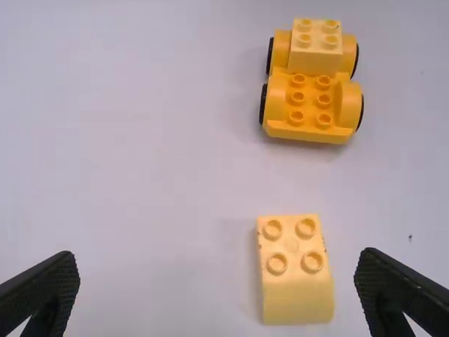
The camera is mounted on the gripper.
<question>If you spun the picture half a turn, which of the loose yellow block at pixel column 297, row 303 or the pale yellow block at pixel column 315, row 60 would sit higher in the frame?</question>
<answer>The loose yellow block</answer>
<question>From the camera's view, if the gripper moved a little rightward, would the space between it and the pale yellow block at pixel column 315, row 60 get smaller or larger?</question>
<answer>Smaller</answer>
<question>Which of the pale yellow block at pixel column 315, row 60 or the loose yellow block at pixel column 297, row 303 would a wiper moving downward from the image's top border reach sooner?</question>
<answer>The pale yellow block</answer>
